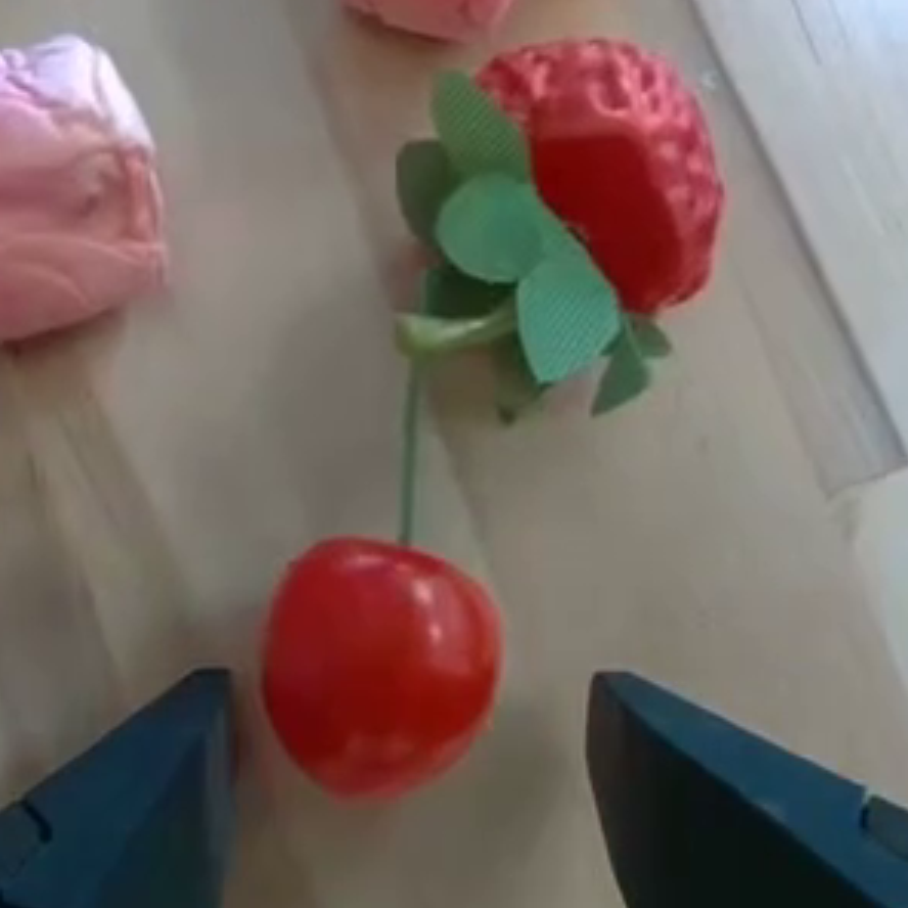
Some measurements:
**Question:** Grasp planning: width of the red cherry located at (384, 636)? In meters, please. Answer in JSON.
**Answer:** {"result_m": 0.023}

